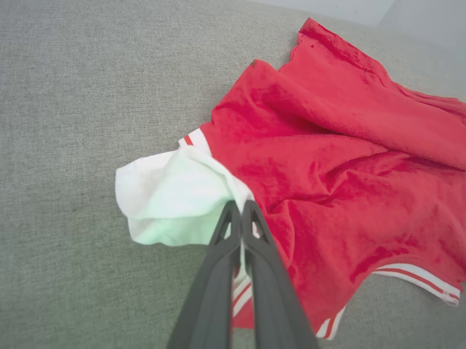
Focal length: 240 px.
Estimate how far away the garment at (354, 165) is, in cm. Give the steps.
Physical size ≈ 25.8 cm
Opposite edges: (283, 66), (456, 305)
Size in pixels = √((456 − 283)² + (305 − 66)²) = 295 px
Distance = focal length × physical size ÷ size in pixels = 240 × 25.8 ÷ 295 = 21.0 cm
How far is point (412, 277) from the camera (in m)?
0.18
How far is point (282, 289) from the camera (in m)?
0.06
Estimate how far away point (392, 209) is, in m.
0.18
